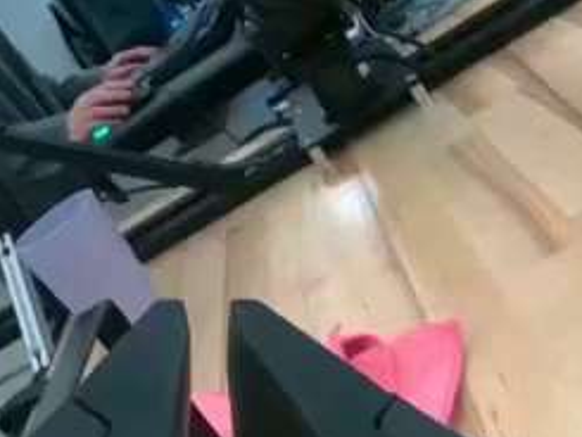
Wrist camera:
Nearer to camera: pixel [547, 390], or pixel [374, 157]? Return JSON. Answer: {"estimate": "pixel [547, 390]"}
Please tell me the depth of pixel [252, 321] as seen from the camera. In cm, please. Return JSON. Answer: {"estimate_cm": 9.9}
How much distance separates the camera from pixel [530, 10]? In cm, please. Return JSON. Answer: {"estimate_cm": 73.9}
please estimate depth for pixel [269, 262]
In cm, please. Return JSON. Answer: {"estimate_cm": 62.4}
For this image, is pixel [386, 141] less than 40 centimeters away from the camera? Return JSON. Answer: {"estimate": false}
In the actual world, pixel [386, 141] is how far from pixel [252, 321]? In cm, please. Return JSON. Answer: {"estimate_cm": 61.9}
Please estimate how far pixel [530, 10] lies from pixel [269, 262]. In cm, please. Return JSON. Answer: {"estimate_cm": 34.2}
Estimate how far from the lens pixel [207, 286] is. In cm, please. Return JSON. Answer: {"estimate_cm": 65.6}
